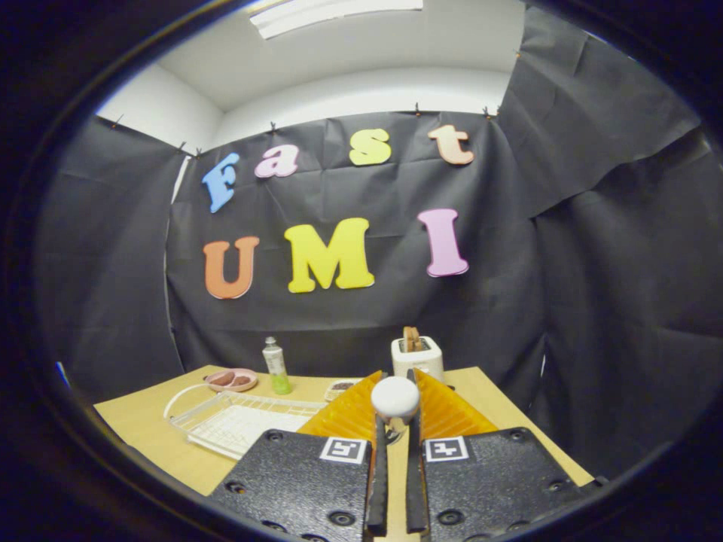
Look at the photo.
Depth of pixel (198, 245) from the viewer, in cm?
The depth is 100.4 centimeters.

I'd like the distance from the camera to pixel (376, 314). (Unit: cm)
The depth is 88.8 centimeters.

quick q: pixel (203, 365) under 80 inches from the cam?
yes

